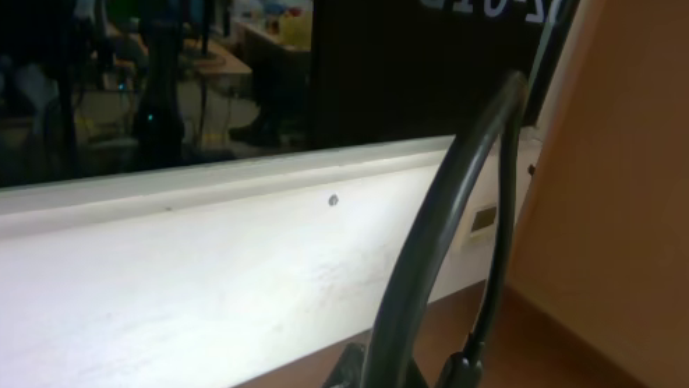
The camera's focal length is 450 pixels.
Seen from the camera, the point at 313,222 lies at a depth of 707mm.
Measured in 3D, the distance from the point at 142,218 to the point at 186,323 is 185mm.
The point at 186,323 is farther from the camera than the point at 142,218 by 103mm.
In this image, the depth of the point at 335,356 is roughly 857mm.
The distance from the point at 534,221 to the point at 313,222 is 627mm.
